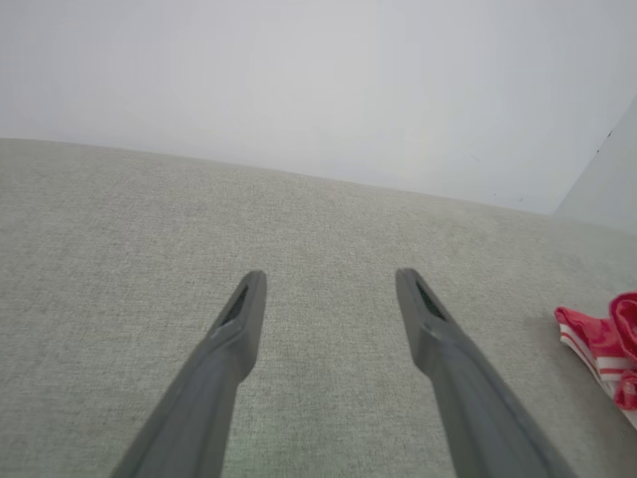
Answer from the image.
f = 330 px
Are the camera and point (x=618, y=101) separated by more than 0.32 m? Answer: yes
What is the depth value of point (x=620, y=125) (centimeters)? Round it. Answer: I'd estimate 60 cm.
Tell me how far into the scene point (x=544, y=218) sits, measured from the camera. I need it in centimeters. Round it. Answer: Depth: 44 cm.
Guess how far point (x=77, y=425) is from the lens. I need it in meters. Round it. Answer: 0.15 m or so.
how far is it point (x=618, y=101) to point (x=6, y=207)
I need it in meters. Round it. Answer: Around 0.90 m, point to point.
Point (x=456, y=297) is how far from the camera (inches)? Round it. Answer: 10 in or so.
